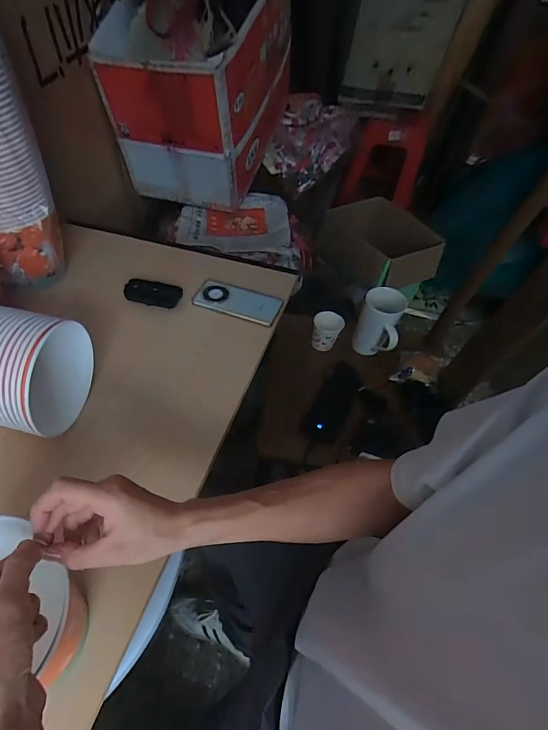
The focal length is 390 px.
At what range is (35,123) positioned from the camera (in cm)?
94.5

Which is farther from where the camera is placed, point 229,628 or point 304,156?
point 304,156

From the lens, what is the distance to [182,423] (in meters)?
0.589

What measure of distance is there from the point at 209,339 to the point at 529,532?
0.569 m

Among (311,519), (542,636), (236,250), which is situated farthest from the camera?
(236,250)

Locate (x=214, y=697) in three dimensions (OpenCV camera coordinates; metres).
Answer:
(-0.149, 0.790, 0.812)

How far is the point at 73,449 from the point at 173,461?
143mm

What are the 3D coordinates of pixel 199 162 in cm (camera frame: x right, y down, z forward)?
(-23.6, -55.0, 113.9)

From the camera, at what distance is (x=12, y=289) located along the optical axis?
0.664 metres

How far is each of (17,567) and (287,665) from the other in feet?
1.131

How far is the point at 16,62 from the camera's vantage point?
2.688 feet

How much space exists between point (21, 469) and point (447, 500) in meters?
0.491

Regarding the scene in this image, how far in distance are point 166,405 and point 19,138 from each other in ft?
1.586

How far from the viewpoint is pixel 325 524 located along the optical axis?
395 mm

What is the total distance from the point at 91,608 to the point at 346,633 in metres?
0.271

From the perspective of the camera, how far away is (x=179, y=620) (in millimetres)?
872

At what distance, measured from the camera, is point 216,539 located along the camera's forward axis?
357mm

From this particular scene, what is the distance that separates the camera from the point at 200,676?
0.833 m

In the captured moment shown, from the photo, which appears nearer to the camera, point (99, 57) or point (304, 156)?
point (99, 57)

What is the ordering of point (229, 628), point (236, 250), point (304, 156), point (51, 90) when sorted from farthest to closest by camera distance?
point (304, 156) → point (236, 250) → point (51, 90) → point (229, 628)

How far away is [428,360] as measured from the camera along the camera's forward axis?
994mm

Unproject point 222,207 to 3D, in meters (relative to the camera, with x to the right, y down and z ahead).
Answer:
(-0.192, -0.472, 1.268)

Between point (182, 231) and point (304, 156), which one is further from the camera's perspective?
point (304, 156)
